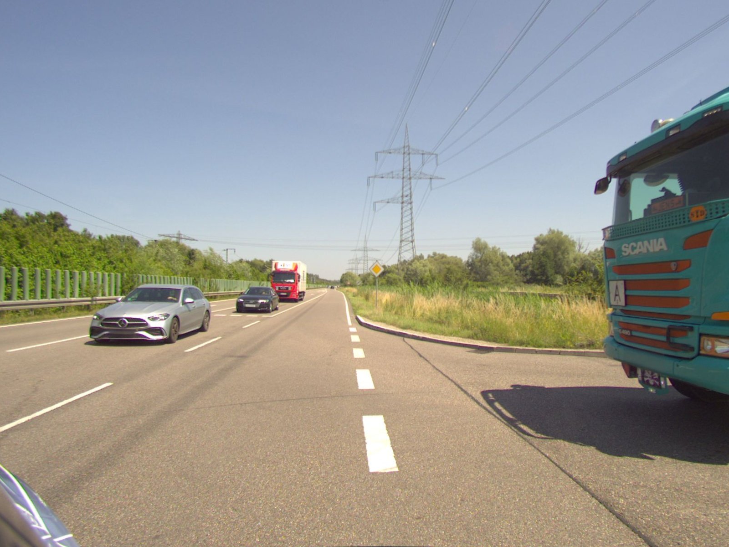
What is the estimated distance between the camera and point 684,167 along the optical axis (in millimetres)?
5765

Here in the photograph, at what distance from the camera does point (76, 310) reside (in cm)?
2178

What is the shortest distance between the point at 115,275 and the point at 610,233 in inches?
1252

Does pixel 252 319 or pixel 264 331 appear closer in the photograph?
pixel 264 331

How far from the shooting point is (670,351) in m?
4.40

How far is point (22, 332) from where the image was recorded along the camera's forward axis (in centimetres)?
1392

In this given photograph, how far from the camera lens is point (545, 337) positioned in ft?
39.9

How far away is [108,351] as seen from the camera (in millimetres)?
10441

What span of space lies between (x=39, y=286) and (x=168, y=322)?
1087 cm

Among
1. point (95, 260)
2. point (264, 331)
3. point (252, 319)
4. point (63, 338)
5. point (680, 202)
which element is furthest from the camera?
point (95, 260)

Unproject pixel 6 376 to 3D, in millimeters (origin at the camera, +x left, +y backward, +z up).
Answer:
(5616, -7441, -1570)

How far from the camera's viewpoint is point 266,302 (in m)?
24.8

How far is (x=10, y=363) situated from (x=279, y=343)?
5.62m

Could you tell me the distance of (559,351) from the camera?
9.70 metres

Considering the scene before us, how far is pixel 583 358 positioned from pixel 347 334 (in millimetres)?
7782

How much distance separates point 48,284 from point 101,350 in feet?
37.7

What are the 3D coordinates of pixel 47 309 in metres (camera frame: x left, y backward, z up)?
(12.74, -19.00, -1.42)

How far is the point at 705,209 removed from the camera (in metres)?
3.90

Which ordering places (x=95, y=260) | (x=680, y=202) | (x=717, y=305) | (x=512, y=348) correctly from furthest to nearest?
(x=95, y=260) > (x=512, y=348) > (x=680, y=202) > (x=717, y=305)

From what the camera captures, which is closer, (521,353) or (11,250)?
(521,353)

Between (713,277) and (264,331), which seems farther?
(264,331)

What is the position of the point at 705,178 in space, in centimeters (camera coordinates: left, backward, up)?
(-438, -562, 119)

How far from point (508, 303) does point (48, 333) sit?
14.7m
